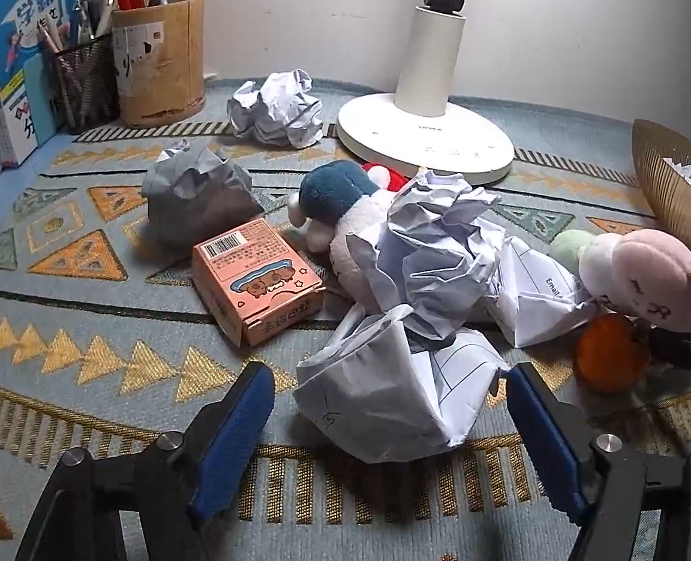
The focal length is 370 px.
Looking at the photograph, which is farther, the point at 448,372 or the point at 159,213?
the point at 159,213

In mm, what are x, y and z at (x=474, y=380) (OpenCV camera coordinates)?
(36, 29, 97)

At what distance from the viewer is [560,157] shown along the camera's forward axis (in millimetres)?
327

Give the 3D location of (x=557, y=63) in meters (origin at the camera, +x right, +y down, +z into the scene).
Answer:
(0.238, -0.252, 0.319)

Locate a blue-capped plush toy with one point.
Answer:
(341,211)

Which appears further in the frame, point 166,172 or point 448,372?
point 166,172

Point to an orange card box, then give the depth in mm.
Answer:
(257,280), 157 mm

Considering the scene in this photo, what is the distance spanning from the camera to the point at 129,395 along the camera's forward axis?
134mm

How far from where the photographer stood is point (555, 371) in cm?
15.7

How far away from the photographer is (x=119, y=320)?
0.16 metres

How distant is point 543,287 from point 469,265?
0.08 meters

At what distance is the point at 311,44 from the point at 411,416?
0.37 metres

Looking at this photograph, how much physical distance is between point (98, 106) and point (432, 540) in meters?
0.44

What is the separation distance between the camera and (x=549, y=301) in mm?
151

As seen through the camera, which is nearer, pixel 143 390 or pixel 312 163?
pixel 143 390

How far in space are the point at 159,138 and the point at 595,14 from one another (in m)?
0.48

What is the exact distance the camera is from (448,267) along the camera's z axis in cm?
11.4

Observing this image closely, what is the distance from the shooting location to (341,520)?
11.1 cm

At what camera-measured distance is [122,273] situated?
17.9 cm
